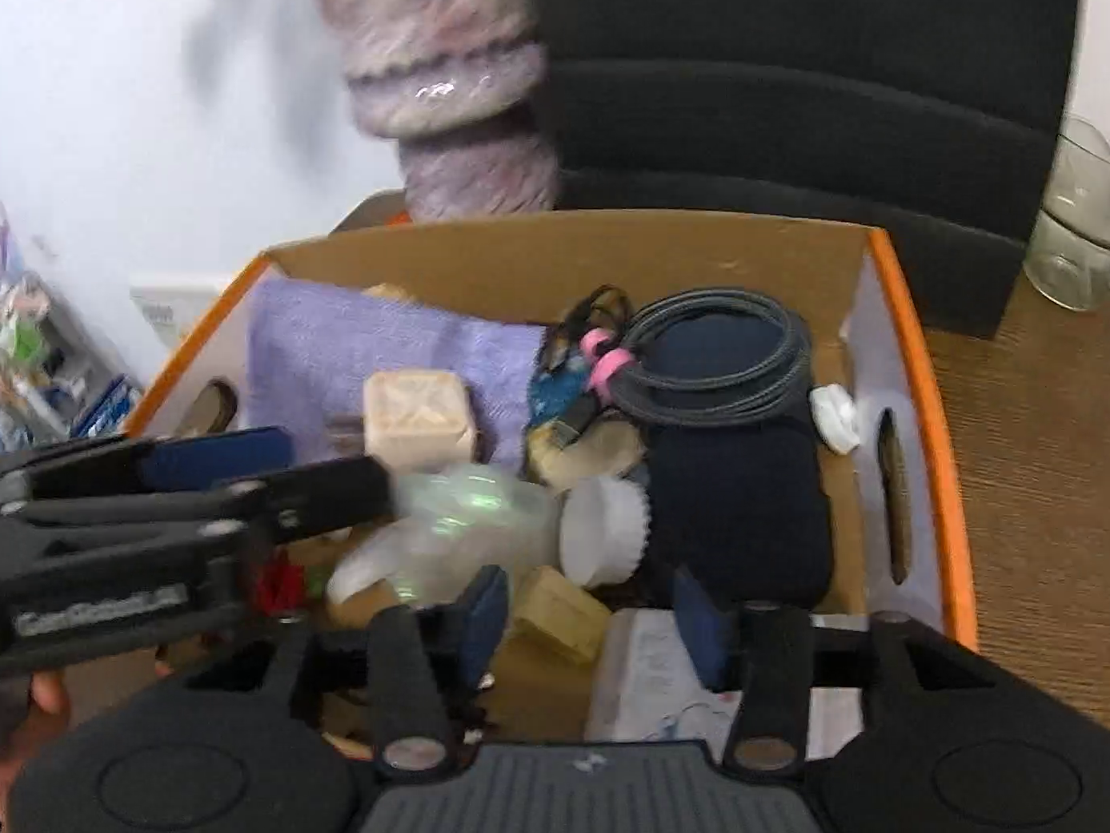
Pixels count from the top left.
> Horizontal direction for moving the small tan block at (558, 614) to the navy pouch? (left/right)
right
> Is the measured width of the white round disc above 5 centimeters? (yes/no)
No
